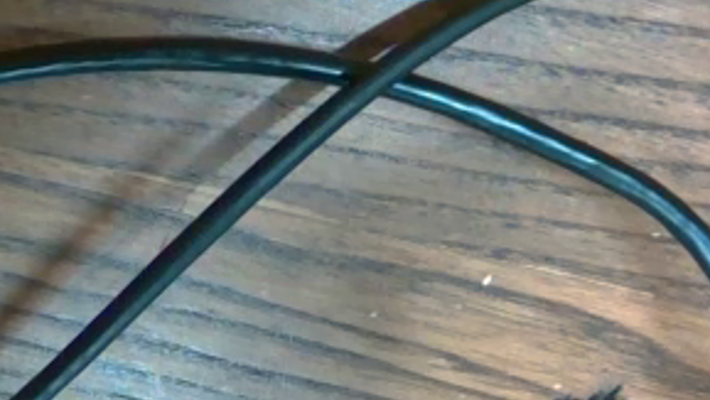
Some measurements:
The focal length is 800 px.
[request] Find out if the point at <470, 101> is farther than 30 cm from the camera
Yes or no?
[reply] no
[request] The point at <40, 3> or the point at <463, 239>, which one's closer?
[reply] point at <40, 3>
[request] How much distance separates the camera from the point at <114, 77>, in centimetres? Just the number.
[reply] 11.1
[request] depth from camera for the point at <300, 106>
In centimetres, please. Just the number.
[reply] 12.0
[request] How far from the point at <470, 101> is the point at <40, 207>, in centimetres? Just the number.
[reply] 6.7
